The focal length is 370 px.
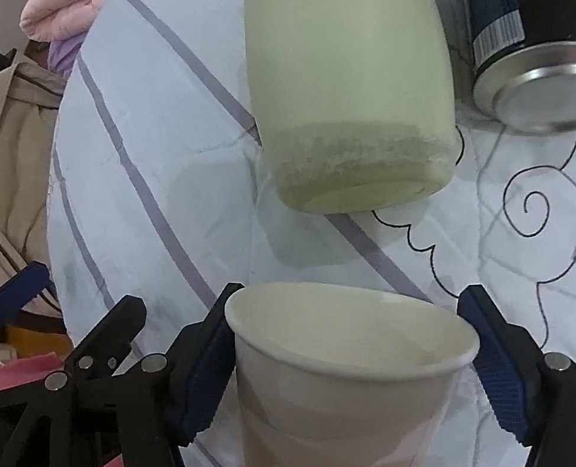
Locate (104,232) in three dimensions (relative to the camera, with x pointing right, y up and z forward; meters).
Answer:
(-0.110, -0.002, 0.198)

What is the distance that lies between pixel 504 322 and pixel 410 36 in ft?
0.28

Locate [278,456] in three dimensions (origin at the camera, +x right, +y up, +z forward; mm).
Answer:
(-5, -59, 85)

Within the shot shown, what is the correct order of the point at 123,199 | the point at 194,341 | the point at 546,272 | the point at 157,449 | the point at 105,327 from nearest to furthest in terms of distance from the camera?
1. the point at 157,449
2. the point at 194,341
3. the point at 546,272
4. the point at 105,327
5. the point at 123,199

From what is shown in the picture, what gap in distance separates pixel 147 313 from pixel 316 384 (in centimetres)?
13.1

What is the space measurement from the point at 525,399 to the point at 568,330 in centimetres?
7.0

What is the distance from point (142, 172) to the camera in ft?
0.63

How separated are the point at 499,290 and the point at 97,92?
0.28 meters

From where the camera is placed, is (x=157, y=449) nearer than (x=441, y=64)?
Yes

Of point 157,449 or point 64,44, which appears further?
point 64,44

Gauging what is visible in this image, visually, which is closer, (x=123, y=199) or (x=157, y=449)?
(x=157, y=449)

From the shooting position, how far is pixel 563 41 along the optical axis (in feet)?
0.23

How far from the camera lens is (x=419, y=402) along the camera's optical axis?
7.3cm

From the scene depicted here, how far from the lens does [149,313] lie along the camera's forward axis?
0.18 metres

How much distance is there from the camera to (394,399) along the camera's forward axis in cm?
7.1

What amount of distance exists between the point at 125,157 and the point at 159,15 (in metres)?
0.11

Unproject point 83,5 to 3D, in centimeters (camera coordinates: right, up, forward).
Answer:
(-57.9, 56.7, 71.8)

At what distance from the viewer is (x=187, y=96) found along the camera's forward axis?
0.19 m

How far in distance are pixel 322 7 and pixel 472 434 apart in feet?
0.53

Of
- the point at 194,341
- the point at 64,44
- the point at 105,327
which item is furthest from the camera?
the point at 64,44

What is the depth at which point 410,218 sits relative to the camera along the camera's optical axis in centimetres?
13.7

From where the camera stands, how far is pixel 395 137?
0.09 metres

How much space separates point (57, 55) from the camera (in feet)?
2.95
